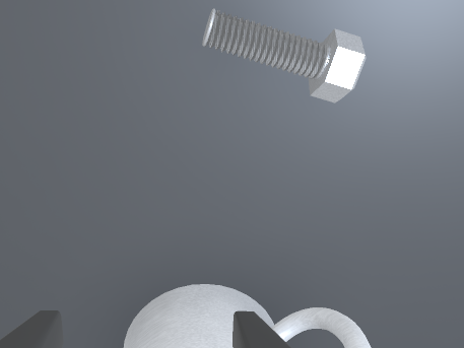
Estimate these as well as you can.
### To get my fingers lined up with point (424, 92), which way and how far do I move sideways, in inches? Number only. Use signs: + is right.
+5

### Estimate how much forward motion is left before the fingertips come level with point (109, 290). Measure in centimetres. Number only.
11

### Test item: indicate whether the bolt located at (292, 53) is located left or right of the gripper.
right

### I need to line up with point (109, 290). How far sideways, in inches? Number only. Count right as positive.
-1

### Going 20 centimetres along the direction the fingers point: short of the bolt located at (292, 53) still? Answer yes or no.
no

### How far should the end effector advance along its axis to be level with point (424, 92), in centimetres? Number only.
12

